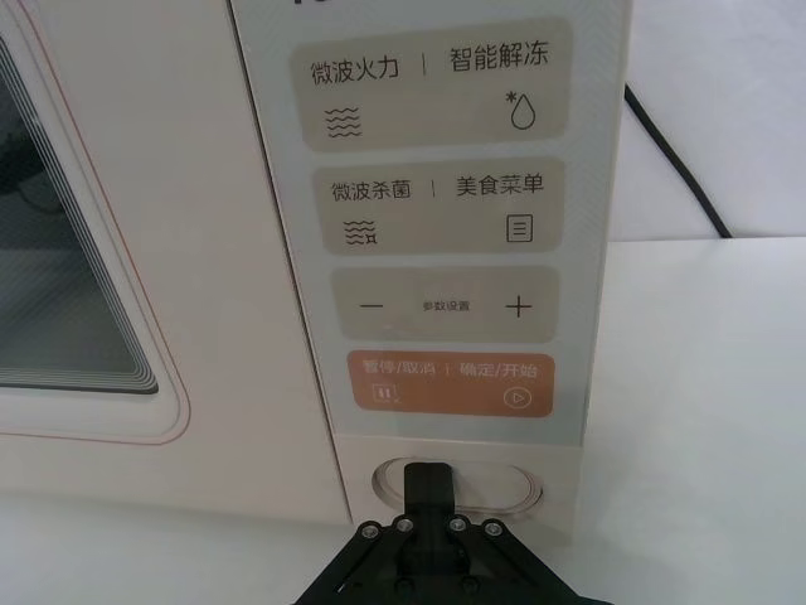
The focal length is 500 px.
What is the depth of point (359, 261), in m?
0.129
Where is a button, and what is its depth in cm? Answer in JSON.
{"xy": [496, 489], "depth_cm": 16.5}
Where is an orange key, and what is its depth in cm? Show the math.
Location: (451, 382)
Edges: (351, 382), (554, 386)
Size in the image = √((554 − 351)² + (386 − 382)²) = 203 px
Actual size ≈ 5.9 cm
Depth = focal length × actual size / size in the image = 500 × 5.9 / 203 = 14.5 cm
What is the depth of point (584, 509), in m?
0.207
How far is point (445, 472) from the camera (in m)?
0.158
